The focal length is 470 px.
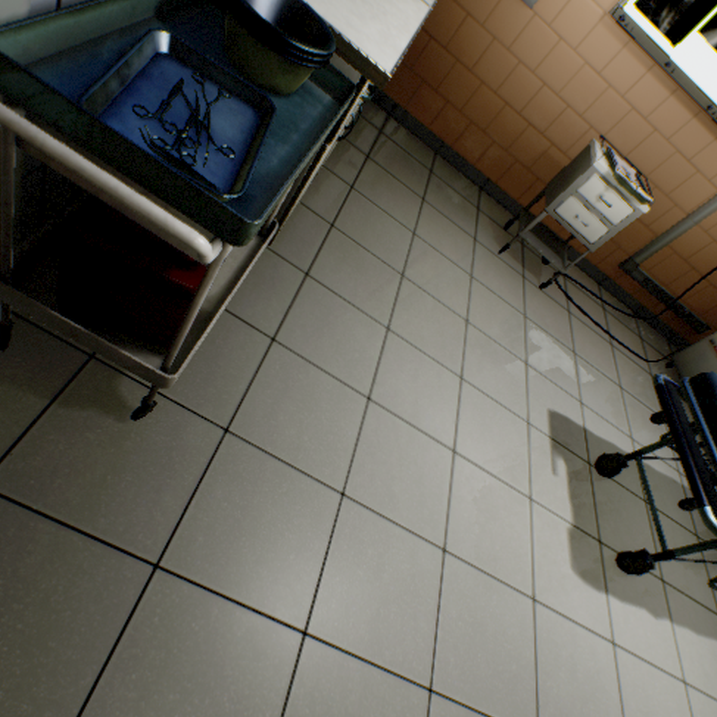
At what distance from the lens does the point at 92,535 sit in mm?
1236

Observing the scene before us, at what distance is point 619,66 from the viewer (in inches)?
140

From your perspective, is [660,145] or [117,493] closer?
[117,493]

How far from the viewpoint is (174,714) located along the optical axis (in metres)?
1.12

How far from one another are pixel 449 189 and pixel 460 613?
319 centimetres

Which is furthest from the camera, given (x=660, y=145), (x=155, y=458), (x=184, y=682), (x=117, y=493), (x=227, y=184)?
(x=660, y=145)

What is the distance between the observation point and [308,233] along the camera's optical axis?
254 centimetres

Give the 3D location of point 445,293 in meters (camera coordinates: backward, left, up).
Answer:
(-3.00, -0.53, 0.40)

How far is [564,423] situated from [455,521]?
130 cm

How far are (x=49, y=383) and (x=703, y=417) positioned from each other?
2.62 meters

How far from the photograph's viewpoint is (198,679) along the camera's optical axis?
119 centimetres

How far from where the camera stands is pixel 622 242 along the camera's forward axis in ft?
14.4

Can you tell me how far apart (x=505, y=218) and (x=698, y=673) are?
3410 millimetres

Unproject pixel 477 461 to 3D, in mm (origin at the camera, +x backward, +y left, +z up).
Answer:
(-2301, -574, -508)

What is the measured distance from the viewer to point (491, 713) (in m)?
1.61

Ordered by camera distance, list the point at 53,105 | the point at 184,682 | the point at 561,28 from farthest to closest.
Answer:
the point at 561,28 → the point at 184,682 → the point at 53,105

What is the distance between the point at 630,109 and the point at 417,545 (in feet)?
12.0

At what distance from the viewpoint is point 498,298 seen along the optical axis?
11.0 ft

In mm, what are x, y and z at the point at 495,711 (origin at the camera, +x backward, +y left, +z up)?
(-1622, -481, -1254)

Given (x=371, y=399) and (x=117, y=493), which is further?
(x=371, y=399)

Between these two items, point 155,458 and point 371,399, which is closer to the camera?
point 155,458

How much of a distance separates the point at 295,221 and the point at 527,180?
2553 mm

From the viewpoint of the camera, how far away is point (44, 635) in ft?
3.50
